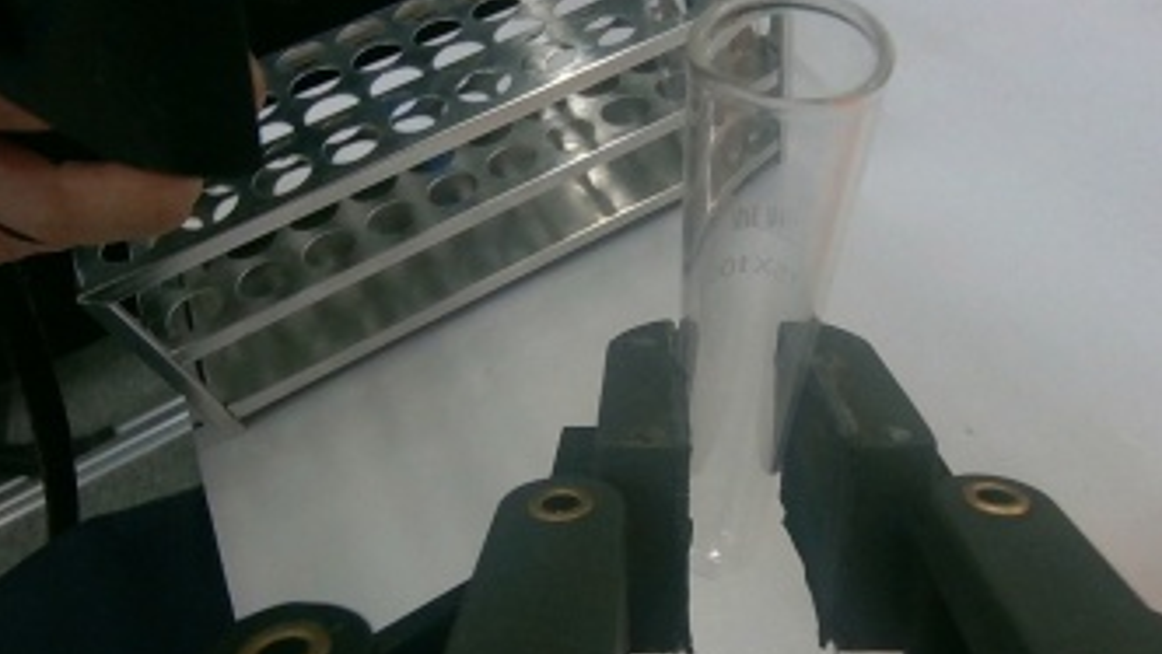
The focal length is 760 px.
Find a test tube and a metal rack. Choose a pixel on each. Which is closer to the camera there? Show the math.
Test tube: pixel (789, 54), depth ≈ 6.6 cm
Metal rack: pixel (474, 113), depth ≈ 24.0 cm
Depths: 6.6 < 24.0
Answer: test tube
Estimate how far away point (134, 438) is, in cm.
114.2
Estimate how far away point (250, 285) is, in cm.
25.5
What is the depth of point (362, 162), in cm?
23.2
